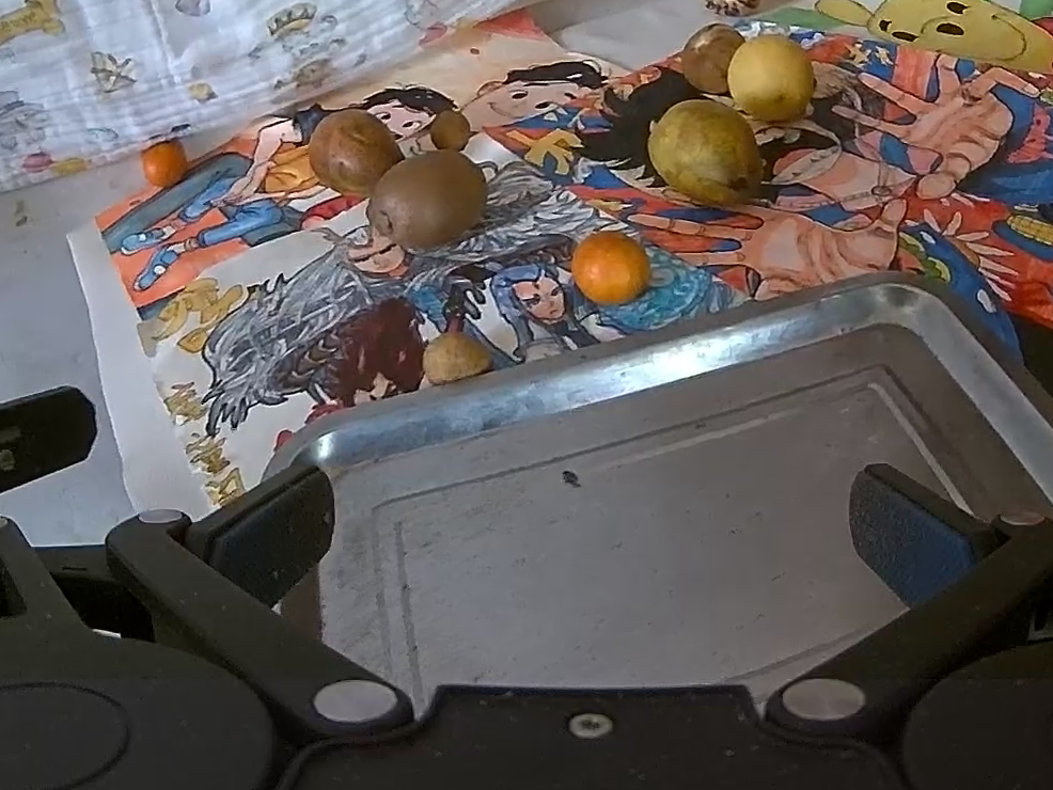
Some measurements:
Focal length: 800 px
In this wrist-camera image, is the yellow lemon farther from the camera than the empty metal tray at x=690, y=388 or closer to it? farther
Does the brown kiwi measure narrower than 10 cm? yes
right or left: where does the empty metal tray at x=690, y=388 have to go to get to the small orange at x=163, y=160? left
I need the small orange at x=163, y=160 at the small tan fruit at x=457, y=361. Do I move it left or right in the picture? right
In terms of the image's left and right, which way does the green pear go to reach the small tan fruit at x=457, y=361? left
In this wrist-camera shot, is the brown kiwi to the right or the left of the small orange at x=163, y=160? right
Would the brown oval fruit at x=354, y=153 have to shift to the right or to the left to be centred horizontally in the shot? right
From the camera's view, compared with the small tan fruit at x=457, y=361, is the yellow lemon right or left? right
